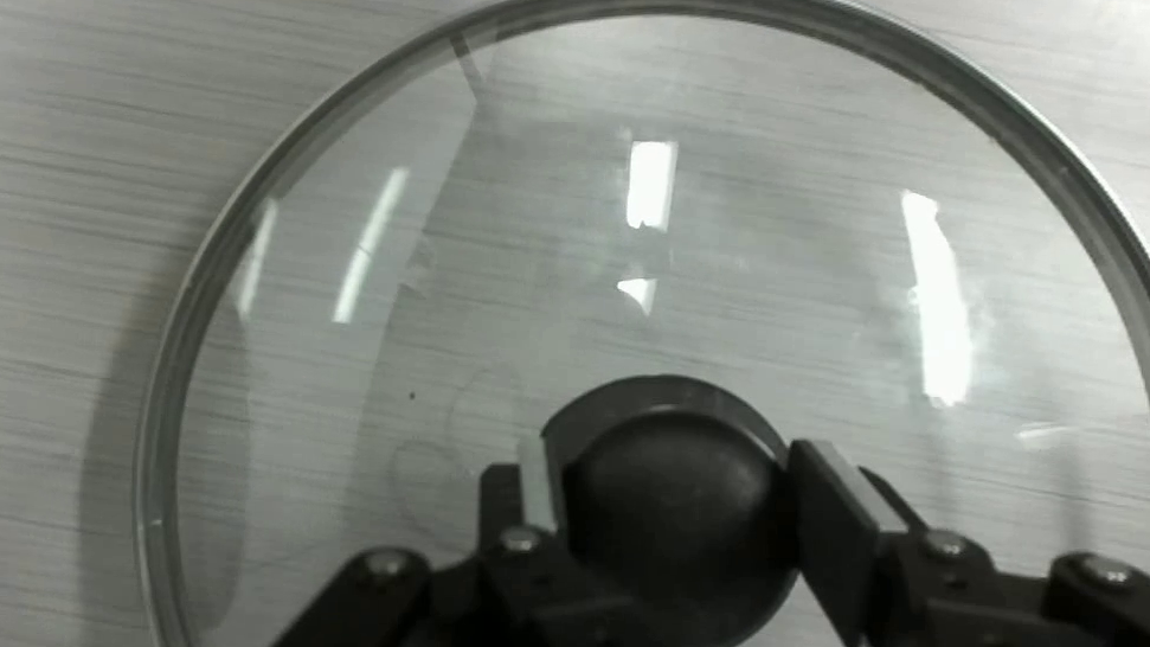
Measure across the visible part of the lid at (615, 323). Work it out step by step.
Physical size ≈ 23.0 cm
Edge pixels: (153, 379), (1149, 259)
Apparent size = √((1149 - 153)² + (379 - 259)²) = 1003 px
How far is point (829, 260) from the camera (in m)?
0.251
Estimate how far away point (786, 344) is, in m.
0.251
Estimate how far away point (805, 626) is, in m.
0.253
